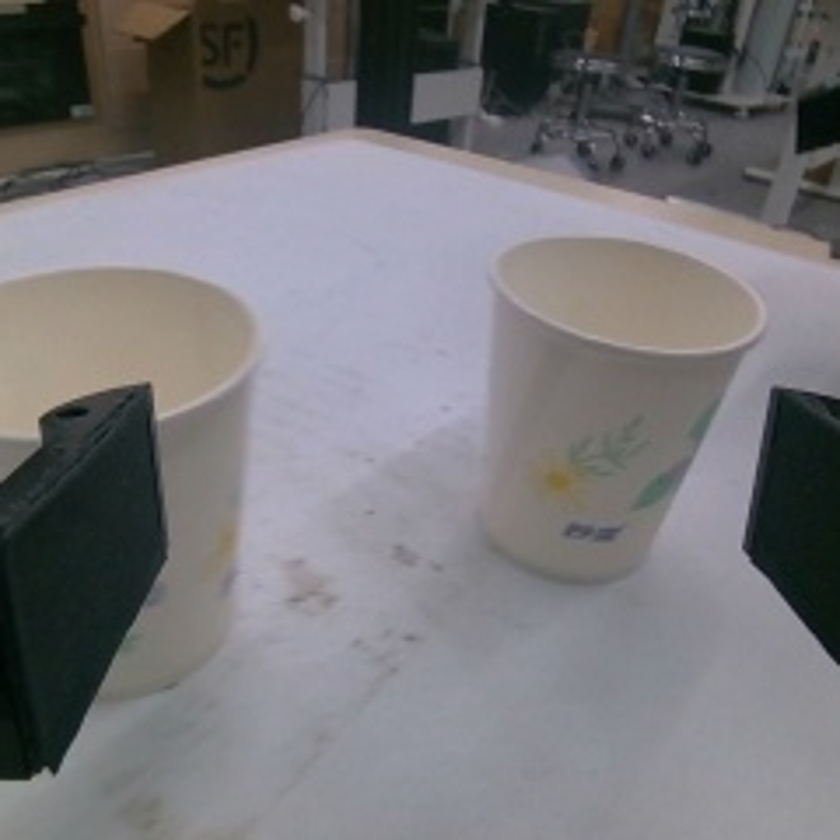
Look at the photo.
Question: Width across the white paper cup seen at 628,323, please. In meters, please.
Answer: 0.056

